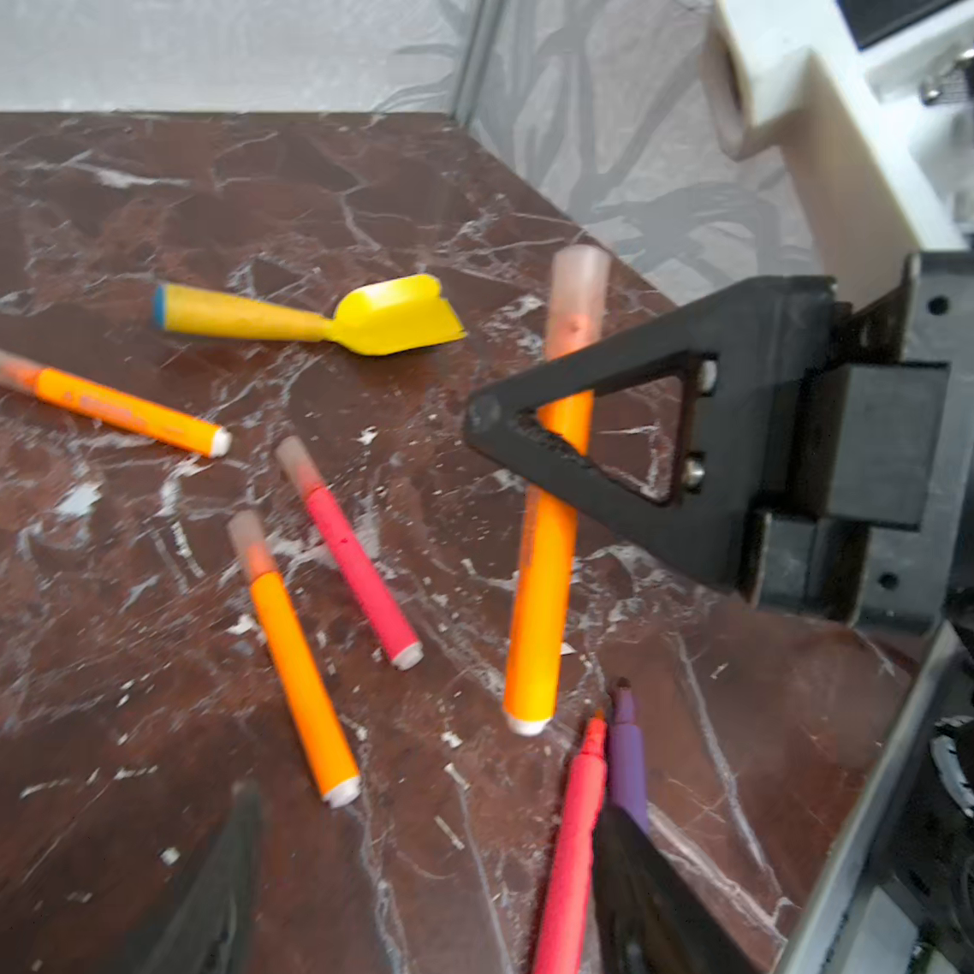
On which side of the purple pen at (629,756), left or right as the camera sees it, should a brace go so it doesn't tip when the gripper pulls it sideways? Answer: left
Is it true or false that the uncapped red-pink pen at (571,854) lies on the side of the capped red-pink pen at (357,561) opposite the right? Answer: false
